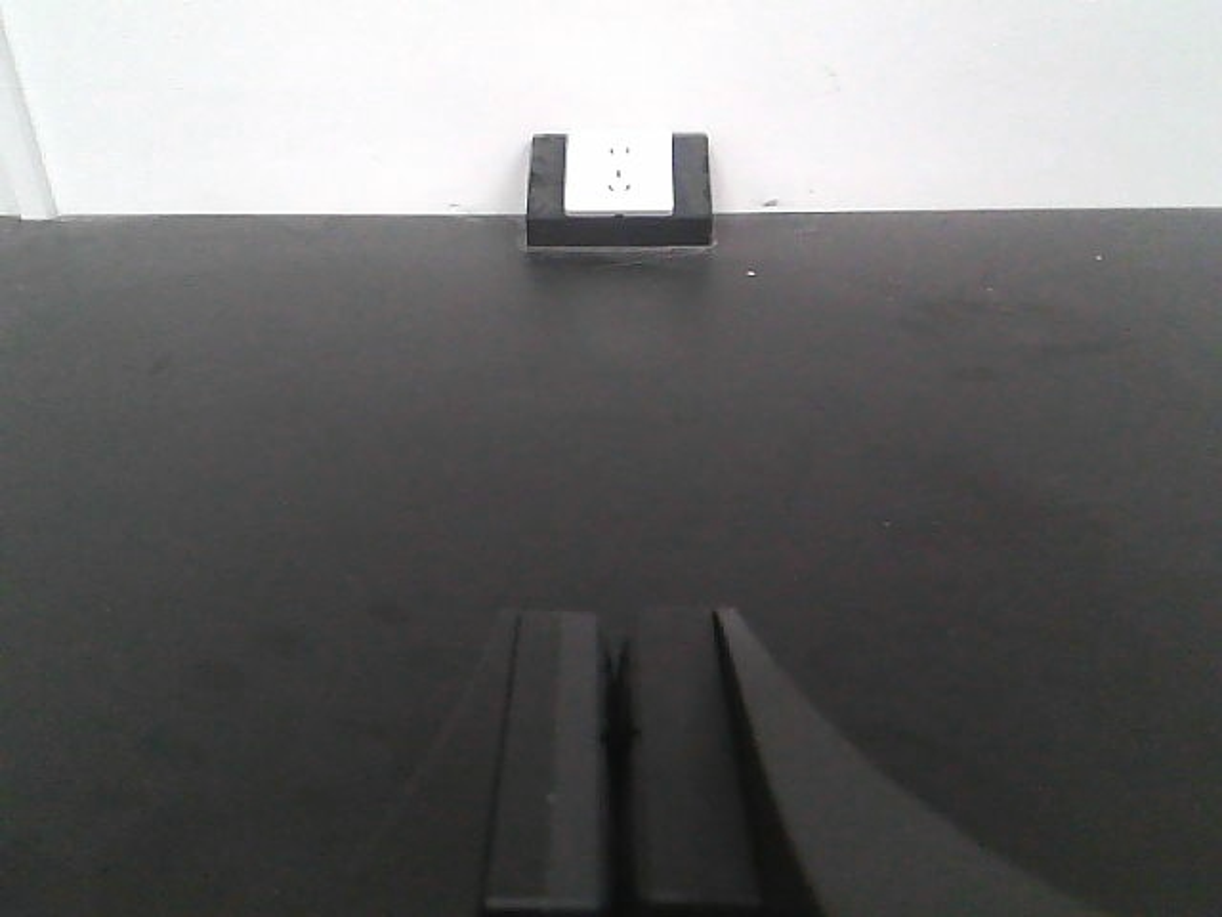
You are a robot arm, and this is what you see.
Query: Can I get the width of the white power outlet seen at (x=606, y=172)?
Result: About 8.5 centimetres.
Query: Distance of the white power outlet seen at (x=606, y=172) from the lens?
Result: About 76.2 centimetres.
